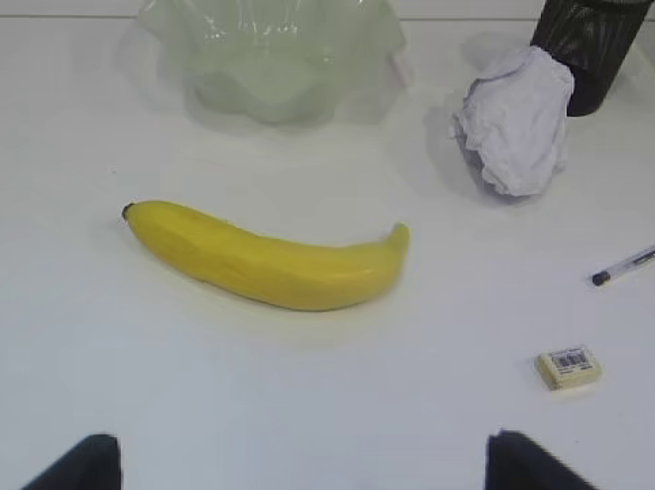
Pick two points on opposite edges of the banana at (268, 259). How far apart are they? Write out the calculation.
Real size ≈ 16.8 cm
Edge pixels: (146, 247), (399, 272)
Apparent size = √((399 - 146)² + (272 - 247)²) = 254 px
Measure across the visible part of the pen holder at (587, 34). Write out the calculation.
Real size ≈ 7.7 cm
Edge pixels: (538, 21), (621, 63)
Apparent size = √((621 - 538)² + (63 - 21)²) = 93 px
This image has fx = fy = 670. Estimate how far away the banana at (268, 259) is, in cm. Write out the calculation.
Distance from the camera = focal length · real size / apparent size = 670 · 16.8 / 254 = 44.3 cm
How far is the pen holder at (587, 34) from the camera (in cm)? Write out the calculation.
Distance from the camera = focal length · real size / apparent size = 670 · 7.7 / 93 = 55.5 cm
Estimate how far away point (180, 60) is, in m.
0.574
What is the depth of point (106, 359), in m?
0.402
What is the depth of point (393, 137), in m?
0.562
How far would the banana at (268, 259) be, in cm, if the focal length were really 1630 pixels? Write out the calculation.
Distance from the camera = focal length · real size / apparent size = 1630 · 16.8 / 254 = 107.8 cm
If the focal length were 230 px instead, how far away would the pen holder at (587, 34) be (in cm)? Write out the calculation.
Distance from the camera = focal length · real size / apparent size = 230 · 7.7 / 93 = 19.0 cm
